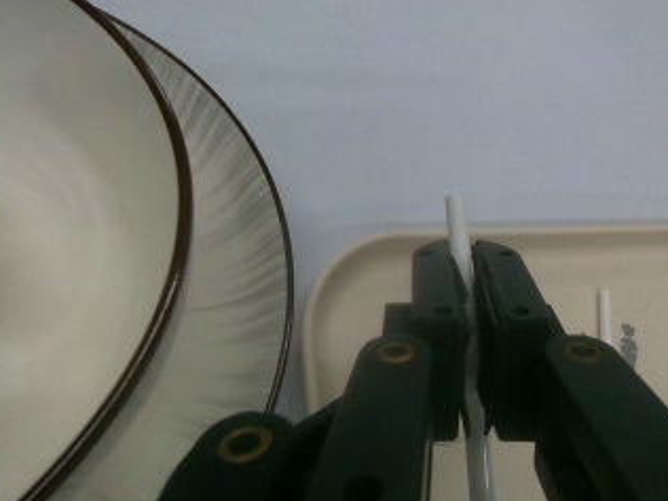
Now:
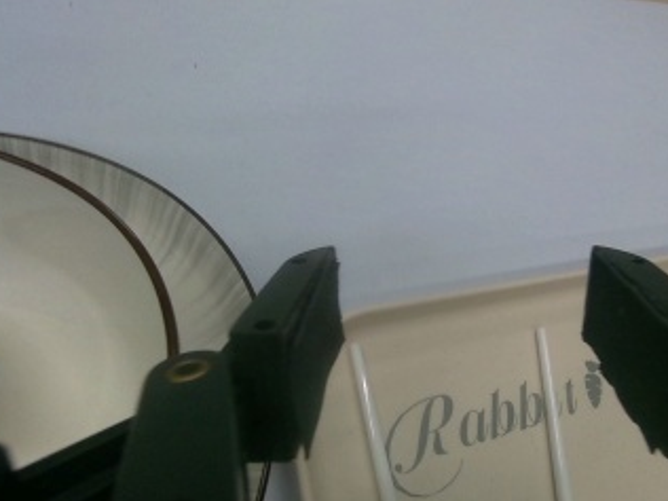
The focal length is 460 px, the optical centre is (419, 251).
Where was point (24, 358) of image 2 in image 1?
[7, 233]
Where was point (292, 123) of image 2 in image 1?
[327, 32]
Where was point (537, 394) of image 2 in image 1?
hidden
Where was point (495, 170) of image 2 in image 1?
[539, 115]
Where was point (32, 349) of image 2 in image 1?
[17, 225]
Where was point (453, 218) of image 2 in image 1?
[491, 158]
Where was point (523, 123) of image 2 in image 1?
[570, 72]
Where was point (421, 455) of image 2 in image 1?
hidden
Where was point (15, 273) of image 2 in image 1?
[4, 137]
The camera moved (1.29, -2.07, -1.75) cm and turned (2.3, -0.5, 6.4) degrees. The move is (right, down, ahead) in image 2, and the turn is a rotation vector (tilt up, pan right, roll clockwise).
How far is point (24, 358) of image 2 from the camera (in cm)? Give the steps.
Same point in image 1: (7, 233)
Lens distortion: small
With the camera's turn undone = (7, 233) rotated by (-2.3, 0.5, -6.4) degrees = (15, 297)
Disparity in y = 297 - 358 = -61 px
Pixels from centre = 297 - 251 = 46 px
Depth = (focal length * move down - pixels from centre * move ahead) / disparity = (460 * (-2.07) - 46 * (-1.75)) / (-61) = (-952.2 - (-80.5)) / (-61) = -871.7 / (-61) = 14.3 cm
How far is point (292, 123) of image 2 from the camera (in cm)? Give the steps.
Same point in image 1: (327, 32)
Lens distortion: small
With the camera's turn undone = (327, 32) rotated by (-2.3, 0.5, -6.4) degrees = (310, 66)
Disparity in y = 66 - 123 = -57 px
Pixels from centre = 66 - 251 = -185 px
Depth = (focal length * move down - pixels from centre * move ahead) / disparity = (460 * (-2.07) - (-185) * (-1.75)) / (-57) = (-952.2 - 323.75) / (-57) = -1275.95 / (-57) = 22.4 cm
